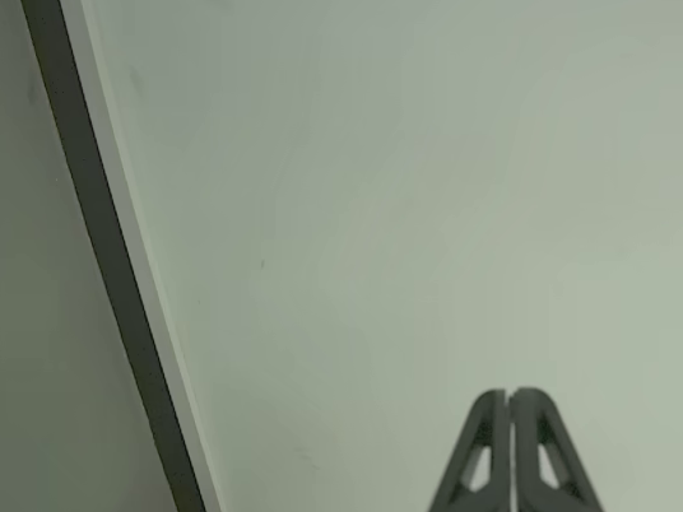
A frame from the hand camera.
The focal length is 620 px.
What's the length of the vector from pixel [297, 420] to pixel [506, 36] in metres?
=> approximately 0.543 meters
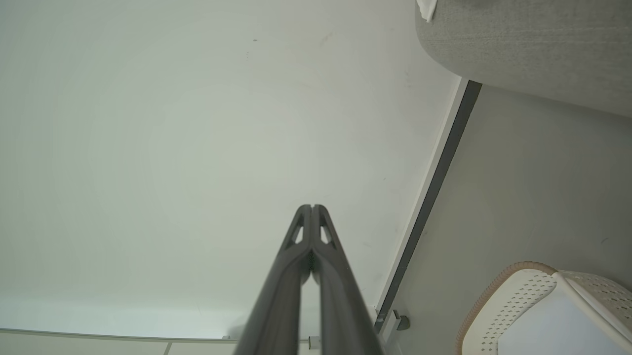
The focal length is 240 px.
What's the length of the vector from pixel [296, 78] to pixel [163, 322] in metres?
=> approximately 1.166 meters
